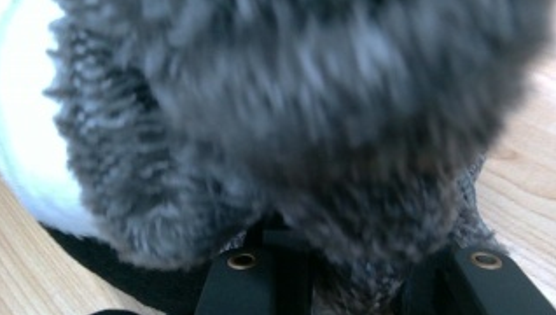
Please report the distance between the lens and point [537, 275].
Depth: 5.8in.
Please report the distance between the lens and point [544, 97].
Depth: 7.3in.
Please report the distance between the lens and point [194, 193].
Depth: 2.6in.
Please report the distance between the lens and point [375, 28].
Depth: 1.9in.
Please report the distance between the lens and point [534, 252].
Depth: 6.0in.
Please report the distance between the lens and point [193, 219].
Depth: 2.7in.
